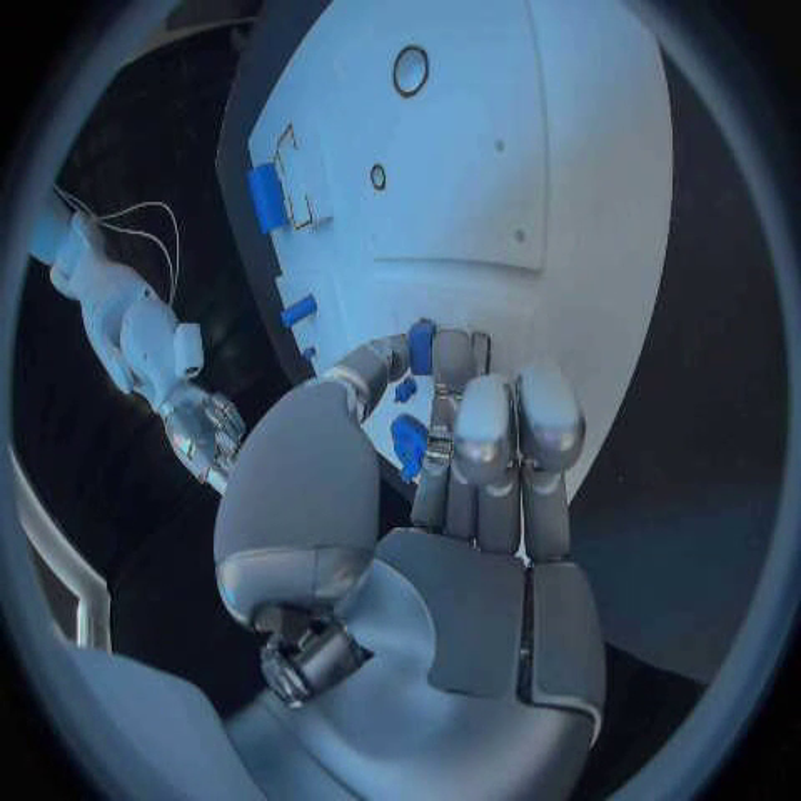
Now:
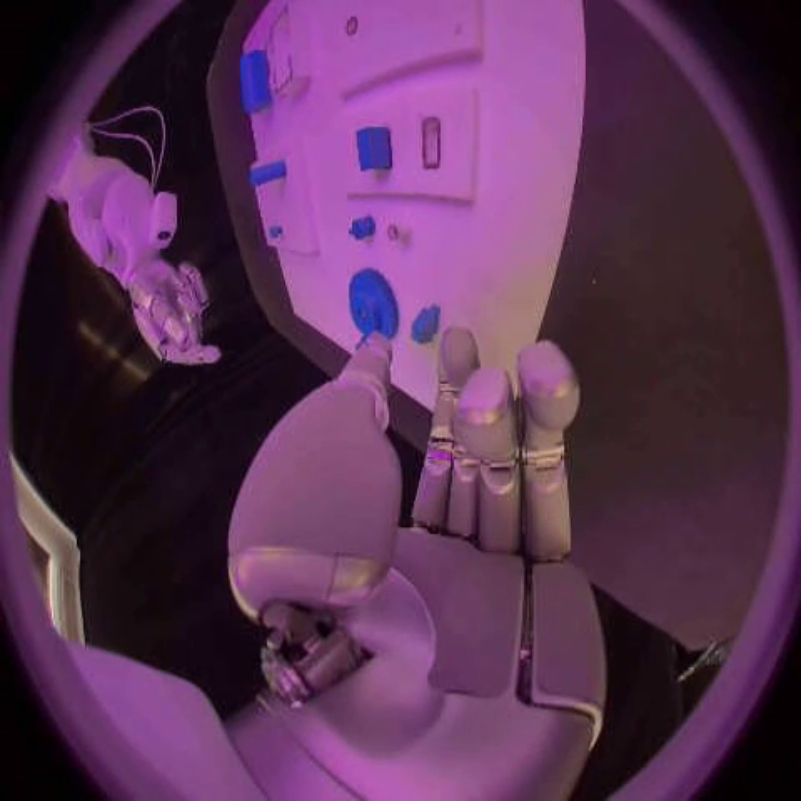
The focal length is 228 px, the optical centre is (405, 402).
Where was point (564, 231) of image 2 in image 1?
[606, 437]
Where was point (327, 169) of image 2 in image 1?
[362, 320]
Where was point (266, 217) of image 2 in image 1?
[295, 334]
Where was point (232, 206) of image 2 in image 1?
[255, 299]
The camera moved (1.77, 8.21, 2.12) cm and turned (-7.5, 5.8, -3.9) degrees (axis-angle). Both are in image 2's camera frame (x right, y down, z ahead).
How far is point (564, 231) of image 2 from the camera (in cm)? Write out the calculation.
Same point in image 1: (606, 437)
Lens distortion: too large to triangulate
Depth by eye ≈ 8.9 cm
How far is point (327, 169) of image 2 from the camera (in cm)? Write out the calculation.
Same point in image 1: (362, 320)
Lens distortion: too large to triangulate
Depth by eye ≈ 15.3 cm
